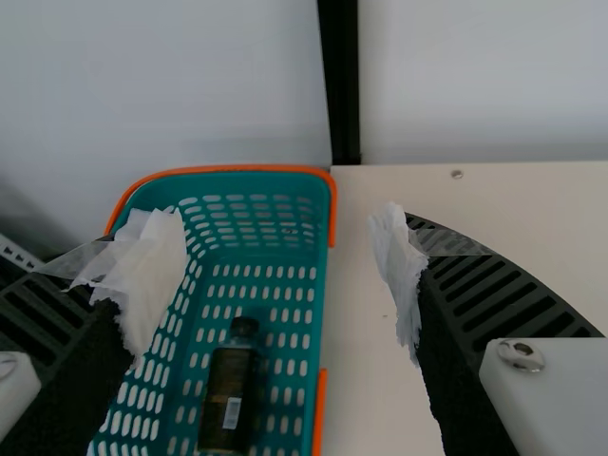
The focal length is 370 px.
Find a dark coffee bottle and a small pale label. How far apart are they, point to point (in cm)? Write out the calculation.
Dark coffee bottle: pixel (222, 385), depth ~ 45.6 cm
Small pale label: pixel (232, 413), depth ~ 43.6 cm
Gap across the image ~ 3.0 cm
Depth gap = 45.6 - 43.6 = 2.0 cm
Straight-line distance = sqrt(gap across the image**2 + depth gap**2) = sqrt(3.0**2 + 2.0**2) = 3.6 cm
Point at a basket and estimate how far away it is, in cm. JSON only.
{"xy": [320, 290], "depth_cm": 36.2}
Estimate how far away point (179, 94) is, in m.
0.524
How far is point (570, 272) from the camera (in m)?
0.409
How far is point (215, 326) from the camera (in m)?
0.567
